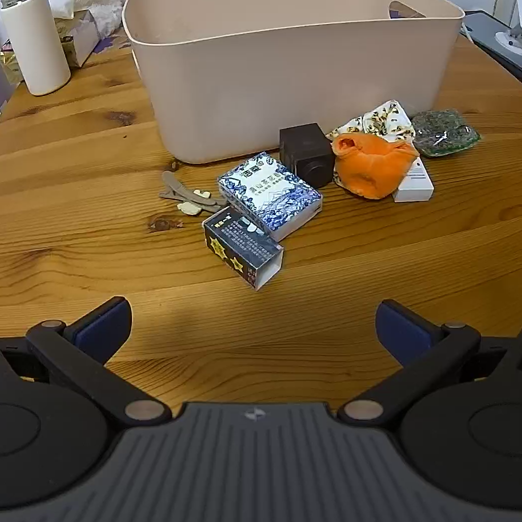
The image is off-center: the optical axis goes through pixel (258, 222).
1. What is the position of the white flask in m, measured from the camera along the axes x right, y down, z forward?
[-0.278, -0.216, 0.372]
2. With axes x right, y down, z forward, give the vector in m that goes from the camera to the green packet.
[0.167, -0.070, 0.296]
